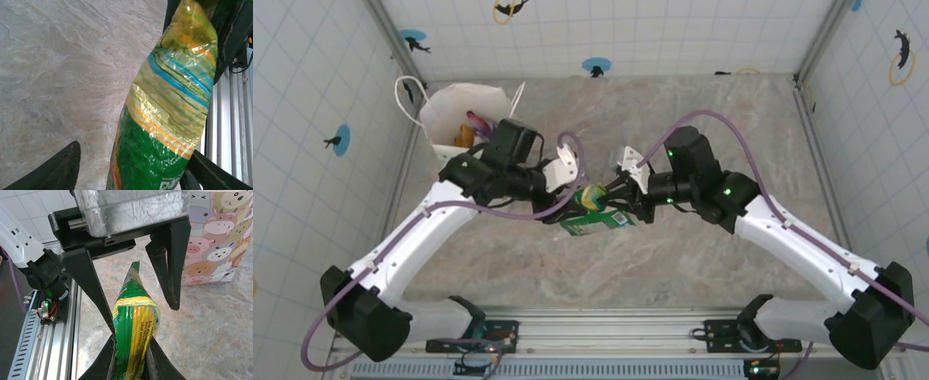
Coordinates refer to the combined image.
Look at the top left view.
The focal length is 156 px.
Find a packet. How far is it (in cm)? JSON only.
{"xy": [170, 103], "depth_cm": 6.8}
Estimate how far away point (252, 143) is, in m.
0.317
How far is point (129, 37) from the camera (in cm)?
40.2
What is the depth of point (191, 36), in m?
0.060
